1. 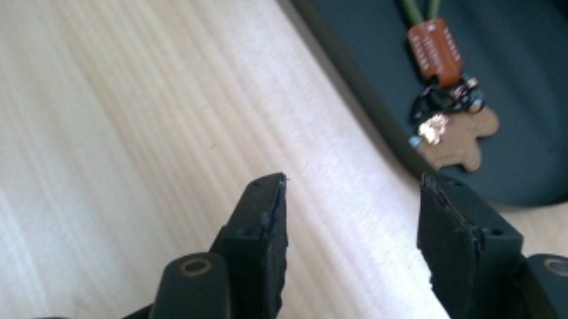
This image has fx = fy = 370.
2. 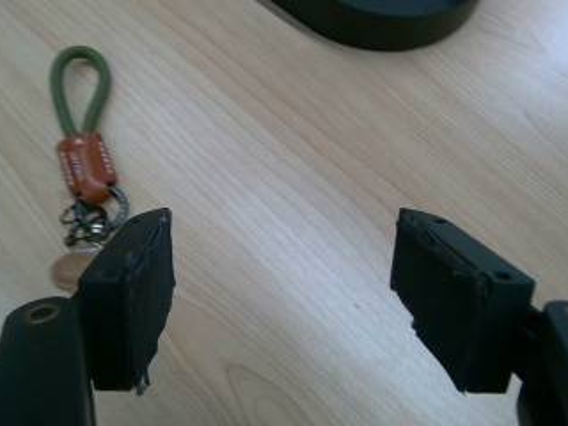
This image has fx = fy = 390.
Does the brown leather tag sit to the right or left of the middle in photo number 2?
left
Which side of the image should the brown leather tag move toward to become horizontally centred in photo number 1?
left
